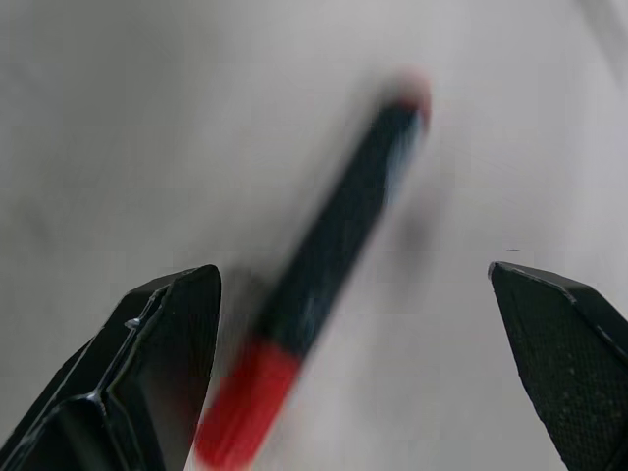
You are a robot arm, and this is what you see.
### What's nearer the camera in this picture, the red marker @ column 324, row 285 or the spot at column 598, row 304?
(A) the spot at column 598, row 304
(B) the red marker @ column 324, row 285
A

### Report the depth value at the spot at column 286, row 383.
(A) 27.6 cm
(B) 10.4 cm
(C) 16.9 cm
B

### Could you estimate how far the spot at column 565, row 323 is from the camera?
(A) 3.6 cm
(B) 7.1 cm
B

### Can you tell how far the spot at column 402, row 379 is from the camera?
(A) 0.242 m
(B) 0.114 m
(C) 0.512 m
B

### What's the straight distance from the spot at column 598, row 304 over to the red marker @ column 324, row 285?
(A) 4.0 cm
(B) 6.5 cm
B

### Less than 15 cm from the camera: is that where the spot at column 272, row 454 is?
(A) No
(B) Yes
B

